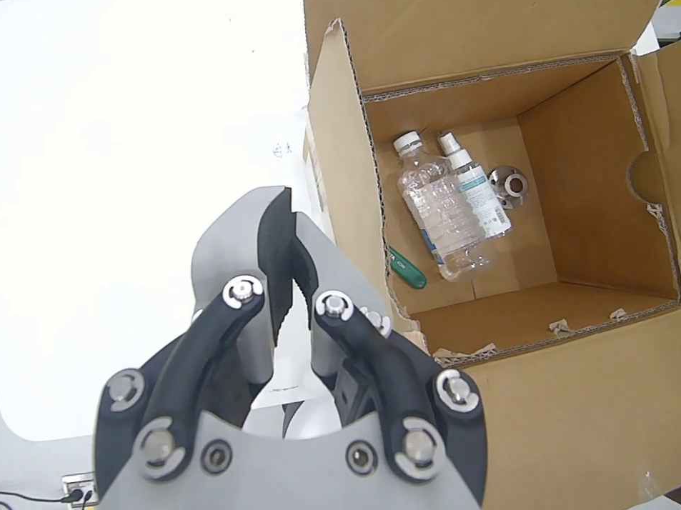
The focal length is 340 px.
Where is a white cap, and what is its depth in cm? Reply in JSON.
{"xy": [459, 157], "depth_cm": 41.0}
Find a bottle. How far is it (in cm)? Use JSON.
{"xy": [446, 220], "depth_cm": 38.9}
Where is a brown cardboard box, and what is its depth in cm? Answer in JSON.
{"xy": [494, 23], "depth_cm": 25.6}
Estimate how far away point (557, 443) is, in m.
0.236
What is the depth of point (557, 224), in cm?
41.6
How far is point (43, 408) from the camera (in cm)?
40.9
